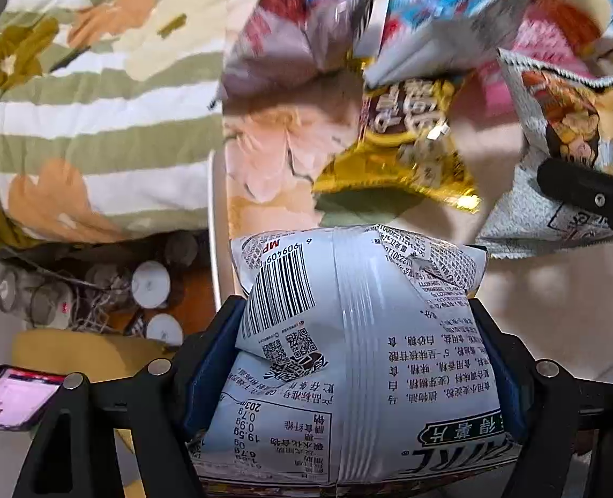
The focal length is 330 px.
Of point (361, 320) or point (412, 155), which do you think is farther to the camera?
point (412, 155)

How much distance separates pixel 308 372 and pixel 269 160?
0.524 ft

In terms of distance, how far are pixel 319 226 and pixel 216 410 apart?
13.7cm

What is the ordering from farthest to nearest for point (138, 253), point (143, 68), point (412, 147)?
point (138, 253), point (143, 68), point (412, 147)

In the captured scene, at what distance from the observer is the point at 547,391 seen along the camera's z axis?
0.057 meters

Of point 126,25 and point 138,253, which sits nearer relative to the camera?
point 126,25

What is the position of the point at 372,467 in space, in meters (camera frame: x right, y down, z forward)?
(0.014, 0.056, 0.069)

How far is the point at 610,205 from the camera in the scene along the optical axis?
0.272 feet

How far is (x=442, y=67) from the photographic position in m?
0.148

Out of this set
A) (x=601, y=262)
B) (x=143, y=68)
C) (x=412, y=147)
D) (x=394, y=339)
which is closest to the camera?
(x=394, y=339)

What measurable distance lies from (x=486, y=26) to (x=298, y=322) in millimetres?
167

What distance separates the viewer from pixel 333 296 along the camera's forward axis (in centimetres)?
8.2

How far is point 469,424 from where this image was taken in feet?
0.217

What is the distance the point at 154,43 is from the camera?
1.637 feet

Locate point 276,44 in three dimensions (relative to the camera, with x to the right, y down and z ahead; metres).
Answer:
(-0.022, -0.120, 0.170)

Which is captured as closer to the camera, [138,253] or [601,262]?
[601,262]

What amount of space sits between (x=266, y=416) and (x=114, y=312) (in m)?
0.951

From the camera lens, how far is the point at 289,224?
0.650 feet

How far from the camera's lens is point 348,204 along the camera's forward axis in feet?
0.654

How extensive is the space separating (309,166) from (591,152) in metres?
0.162

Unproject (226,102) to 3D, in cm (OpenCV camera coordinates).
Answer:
(-6.0, -10.3, 21.6)

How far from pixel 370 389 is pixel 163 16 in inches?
29.06

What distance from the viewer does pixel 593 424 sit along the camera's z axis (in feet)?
0.165
